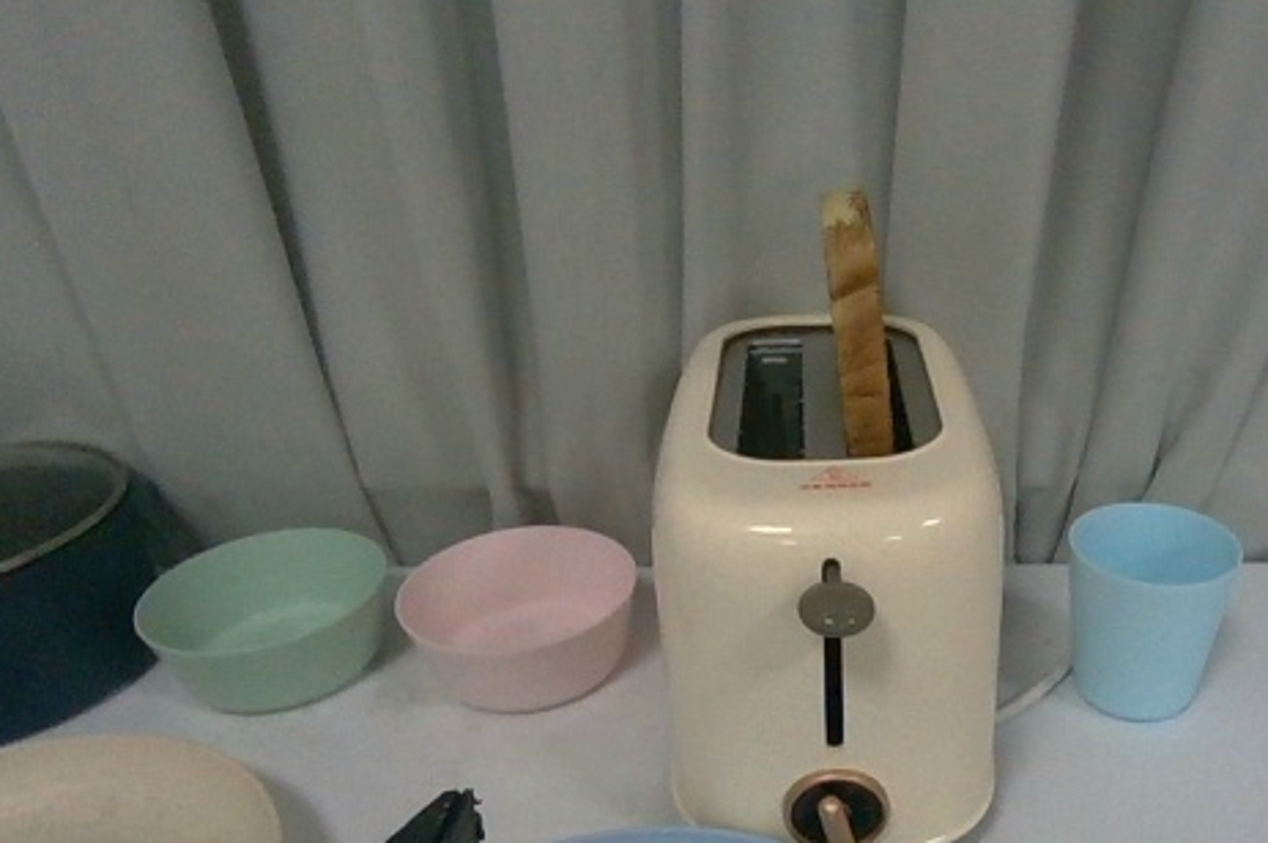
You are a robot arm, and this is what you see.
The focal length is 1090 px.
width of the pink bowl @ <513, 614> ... 11.1 centimetres.
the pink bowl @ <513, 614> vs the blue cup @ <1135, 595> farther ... The pink bowl.
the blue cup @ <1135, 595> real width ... 6.4 centimetres.
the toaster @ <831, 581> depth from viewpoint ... 35.0 centimetres.
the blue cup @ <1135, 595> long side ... 10.0 centimetres.
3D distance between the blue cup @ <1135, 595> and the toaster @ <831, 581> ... 17.6 centimetres.
